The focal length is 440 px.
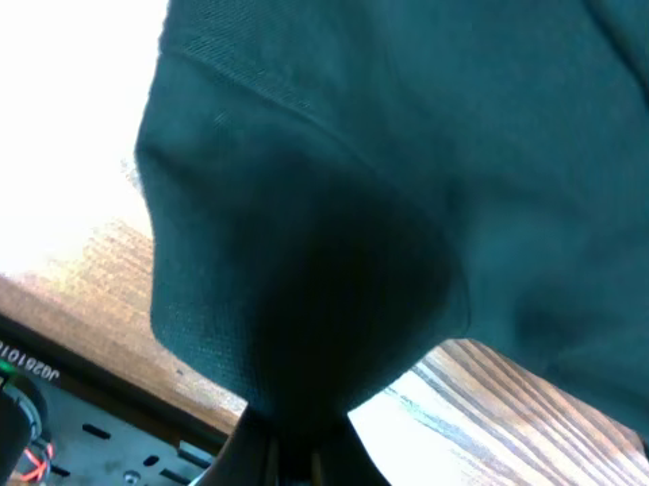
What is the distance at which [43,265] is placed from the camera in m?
0.20

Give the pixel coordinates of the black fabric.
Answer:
(299, 338)

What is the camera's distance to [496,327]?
0.788ft

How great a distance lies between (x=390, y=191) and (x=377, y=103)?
0.04 metres

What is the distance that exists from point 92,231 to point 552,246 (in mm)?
220

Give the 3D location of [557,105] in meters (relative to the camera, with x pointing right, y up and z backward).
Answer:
(0.101, 0.059, -0.195)

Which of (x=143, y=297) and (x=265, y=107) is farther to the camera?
(x=143, y=297)

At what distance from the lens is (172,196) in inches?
6.62

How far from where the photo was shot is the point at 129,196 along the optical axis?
187 millimetres

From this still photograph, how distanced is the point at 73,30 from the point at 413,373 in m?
0.23

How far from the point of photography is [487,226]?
0.707ft

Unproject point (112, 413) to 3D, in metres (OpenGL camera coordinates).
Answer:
(-0.104, -0.084, -0.210)

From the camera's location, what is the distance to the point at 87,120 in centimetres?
17.0

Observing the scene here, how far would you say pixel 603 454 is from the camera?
0.32 m

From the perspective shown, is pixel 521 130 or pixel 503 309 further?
pixel 503 309

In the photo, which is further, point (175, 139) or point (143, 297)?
point (143, 297)

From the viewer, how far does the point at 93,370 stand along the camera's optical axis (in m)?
0.23

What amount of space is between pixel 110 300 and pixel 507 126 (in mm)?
202
